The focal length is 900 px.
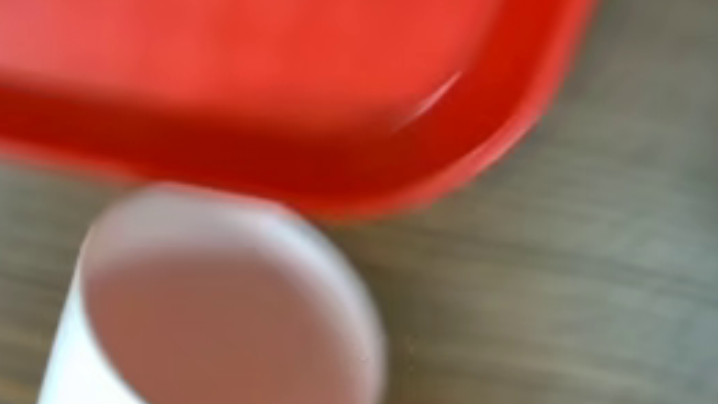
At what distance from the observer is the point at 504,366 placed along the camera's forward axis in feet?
0.858

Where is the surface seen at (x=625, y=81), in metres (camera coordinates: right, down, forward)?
(0.060, -0.028, 0.214)

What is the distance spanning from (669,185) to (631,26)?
44 mm

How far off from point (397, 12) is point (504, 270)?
7.9 centimetres

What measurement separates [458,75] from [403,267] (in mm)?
58

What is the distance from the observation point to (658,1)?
20.3 centimetres

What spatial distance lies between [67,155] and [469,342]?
12.3 centimetres

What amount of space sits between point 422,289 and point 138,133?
88mm

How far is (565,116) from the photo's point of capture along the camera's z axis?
0.717ft

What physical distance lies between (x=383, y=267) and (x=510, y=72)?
68 millimetres

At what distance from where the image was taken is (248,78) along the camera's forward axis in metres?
0.210

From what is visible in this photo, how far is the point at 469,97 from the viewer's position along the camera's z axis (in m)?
0.208

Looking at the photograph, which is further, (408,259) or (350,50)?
(408,259)

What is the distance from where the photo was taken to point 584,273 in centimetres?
24.4

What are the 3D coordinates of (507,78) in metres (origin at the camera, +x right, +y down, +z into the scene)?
(0.032, -0.027, 0.201)

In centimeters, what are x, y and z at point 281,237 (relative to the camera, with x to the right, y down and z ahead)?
(-1.9, 0.9, 21.7)

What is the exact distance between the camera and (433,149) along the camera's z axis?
0.692 feet

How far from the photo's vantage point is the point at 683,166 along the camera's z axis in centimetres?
22.6

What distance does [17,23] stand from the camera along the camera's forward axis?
0.663ft
